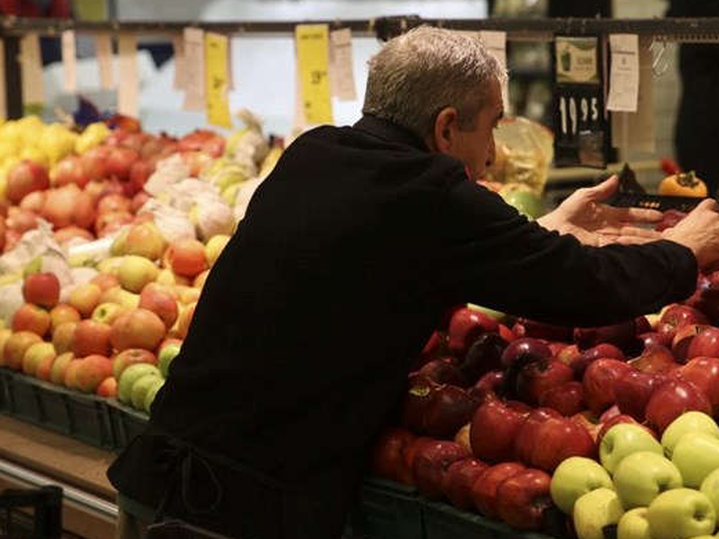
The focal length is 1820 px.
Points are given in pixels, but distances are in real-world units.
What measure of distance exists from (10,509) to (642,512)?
936mm

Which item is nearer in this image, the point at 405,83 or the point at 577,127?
the point at 405,83

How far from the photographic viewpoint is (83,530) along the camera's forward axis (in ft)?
13.1

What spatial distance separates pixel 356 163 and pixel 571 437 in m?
0.58

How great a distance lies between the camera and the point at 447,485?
3069 millimetres

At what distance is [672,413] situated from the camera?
2954 mm

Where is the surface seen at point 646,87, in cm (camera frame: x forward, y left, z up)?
(395, -62, 40)

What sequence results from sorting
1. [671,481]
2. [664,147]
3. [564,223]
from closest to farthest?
[671,481]
[564,223]
[664,147]

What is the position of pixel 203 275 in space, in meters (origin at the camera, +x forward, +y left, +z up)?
(4.61, 0.39, -0.02)

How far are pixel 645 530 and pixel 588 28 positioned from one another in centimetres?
151

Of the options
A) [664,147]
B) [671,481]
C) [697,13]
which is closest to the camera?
[671,481]

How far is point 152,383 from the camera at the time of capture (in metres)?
4.02

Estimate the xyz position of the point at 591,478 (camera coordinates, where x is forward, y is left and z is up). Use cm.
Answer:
(287, -37, -33)

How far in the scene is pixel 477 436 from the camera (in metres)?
3.13

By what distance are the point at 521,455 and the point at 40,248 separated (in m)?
2.52

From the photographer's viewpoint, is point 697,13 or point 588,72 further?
point 697,13

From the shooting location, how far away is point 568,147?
4090 mm

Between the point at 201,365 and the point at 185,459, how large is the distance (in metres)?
0.17

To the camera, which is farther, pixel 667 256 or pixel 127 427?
pixel 127 427

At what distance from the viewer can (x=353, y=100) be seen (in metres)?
4.79

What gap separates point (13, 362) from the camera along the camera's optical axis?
462cm

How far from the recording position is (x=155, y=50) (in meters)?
14.0

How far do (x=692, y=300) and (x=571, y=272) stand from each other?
20.8 inches
